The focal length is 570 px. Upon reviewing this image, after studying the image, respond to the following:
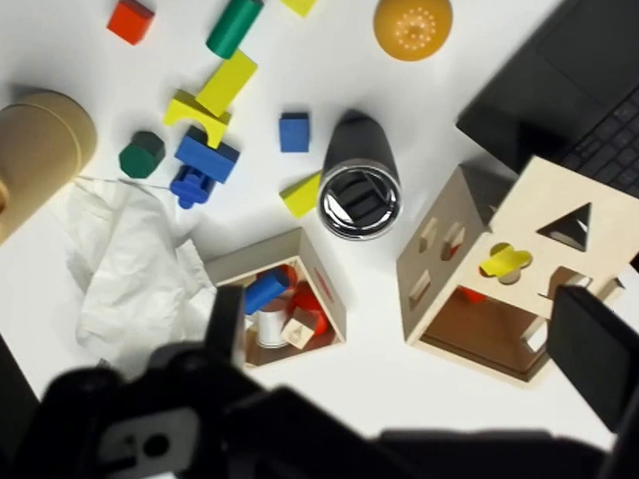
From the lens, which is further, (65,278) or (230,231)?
(65,278)

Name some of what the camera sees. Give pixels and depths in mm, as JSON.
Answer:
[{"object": "wooden box", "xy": [442, 270], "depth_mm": 526}, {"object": "black laptop", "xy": [609, 72], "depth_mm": 536}]

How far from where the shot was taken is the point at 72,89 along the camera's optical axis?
0.586 metres

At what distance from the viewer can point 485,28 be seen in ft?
1.746

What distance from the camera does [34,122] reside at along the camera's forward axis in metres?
0.526

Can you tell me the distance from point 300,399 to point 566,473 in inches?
1.68

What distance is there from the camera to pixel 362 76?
56.1 cm

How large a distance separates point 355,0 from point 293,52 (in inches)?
2.92

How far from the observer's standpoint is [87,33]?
55.5 centimetres

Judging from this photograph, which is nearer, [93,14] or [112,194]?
[93,14]

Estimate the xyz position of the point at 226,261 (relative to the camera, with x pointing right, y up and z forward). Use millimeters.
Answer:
(-109, -26, 655)

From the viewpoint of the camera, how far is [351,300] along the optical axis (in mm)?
704

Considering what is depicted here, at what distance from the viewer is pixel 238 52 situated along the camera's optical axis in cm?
55.2

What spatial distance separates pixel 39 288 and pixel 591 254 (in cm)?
64.2

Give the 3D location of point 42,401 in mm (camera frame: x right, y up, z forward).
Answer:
(-50, -29, 99)

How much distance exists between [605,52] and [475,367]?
1.045 ft

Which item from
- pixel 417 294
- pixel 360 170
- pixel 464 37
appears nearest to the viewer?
pixel 360 170

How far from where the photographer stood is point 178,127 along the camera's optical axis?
23.57 inches
